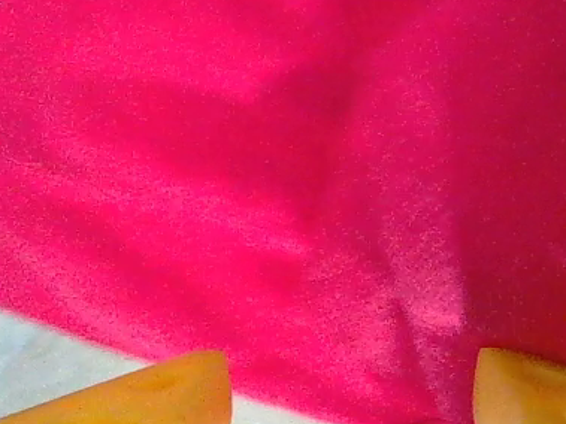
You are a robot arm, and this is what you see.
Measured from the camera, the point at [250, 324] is 14.6 cm away.
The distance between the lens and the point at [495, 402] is 8.0 cm.
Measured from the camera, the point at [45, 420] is 7.5 cm away.
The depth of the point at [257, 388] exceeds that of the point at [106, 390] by 7.4 cm.
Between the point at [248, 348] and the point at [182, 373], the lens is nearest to the point at [182, 373].
